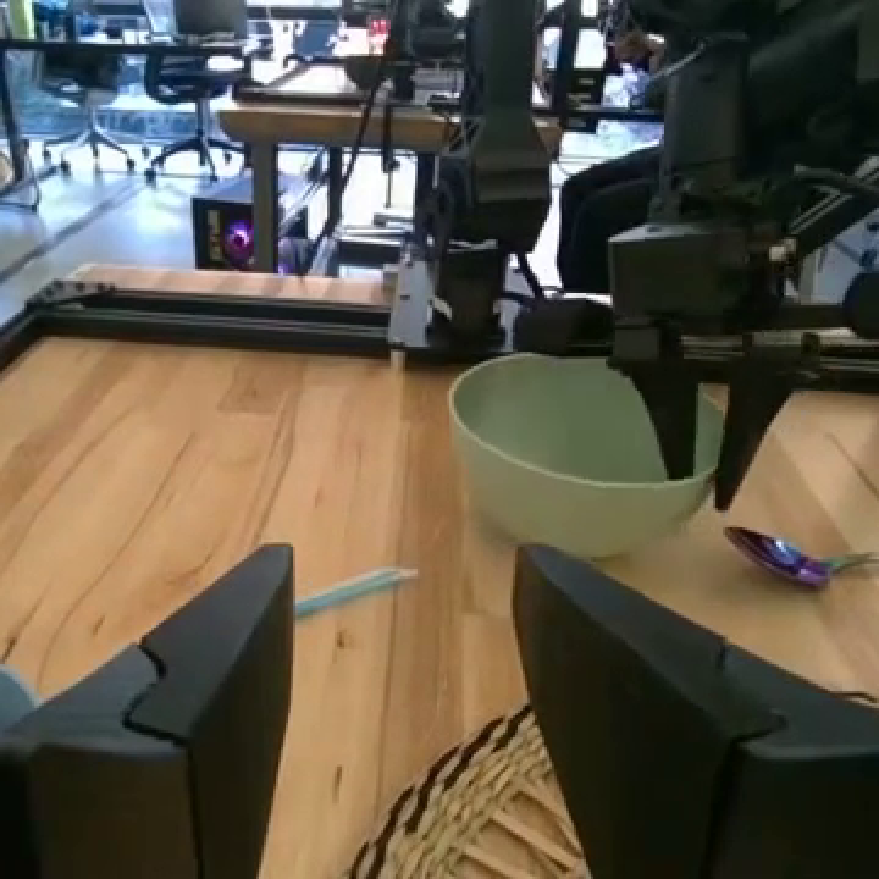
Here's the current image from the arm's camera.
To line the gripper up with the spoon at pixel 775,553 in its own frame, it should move 9.1 in to the right and 5.8 in down.
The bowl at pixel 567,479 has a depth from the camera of 15.1 in.
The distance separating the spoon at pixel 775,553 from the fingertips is 15.8 in.
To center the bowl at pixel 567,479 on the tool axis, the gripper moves 4.0 in to the right and 3.5 in down.
